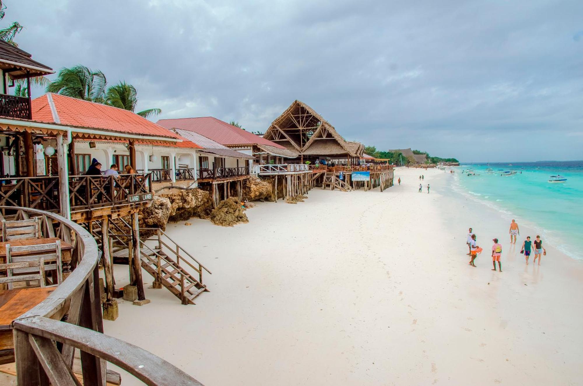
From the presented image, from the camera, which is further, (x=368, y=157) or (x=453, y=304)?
(x=368, y=157)

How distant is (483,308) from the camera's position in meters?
9.38

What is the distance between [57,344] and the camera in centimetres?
204

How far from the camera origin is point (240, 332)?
793 cm

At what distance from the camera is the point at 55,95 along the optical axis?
1138cm

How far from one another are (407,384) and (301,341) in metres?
2.43

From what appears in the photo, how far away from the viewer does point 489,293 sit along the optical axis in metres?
10.4

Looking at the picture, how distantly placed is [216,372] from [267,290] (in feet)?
12.7

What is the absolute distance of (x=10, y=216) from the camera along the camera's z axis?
20.0 feet

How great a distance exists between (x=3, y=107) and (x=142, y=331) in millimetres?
6158

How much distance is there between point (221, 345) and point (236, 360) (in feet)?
2.20

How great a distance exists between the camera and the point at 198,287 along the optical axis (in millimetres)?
10039

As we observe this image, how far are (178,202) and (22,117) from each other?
369 inches

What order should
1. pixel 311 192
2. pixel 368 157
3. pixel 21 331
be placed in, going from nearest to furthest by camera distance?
pixel 21 331 → pixel 311 192 → pixel 368 157

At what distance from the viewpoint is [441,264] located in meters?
12.9

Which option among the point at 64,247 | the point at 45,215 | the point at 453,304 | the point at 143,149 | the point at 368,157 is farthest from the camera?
the point at 368,157

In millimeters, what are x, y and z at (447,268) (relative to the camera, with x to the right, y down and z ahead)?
(6153, 2970, 12492)

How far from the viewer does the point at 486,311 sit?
922 cm

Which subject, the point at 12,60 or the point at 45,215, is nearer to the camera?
the point at 45,215

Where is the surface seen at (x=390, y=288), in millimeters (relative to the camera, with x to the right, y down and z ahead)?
(3273, 3172, 10461)

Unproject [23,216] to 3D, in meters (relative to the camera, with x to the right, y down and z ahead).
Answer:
(-4.70, 0.40, 5.54)

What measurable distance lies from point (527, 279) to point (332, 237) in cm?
818

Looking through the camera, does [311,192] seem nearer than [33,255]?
No
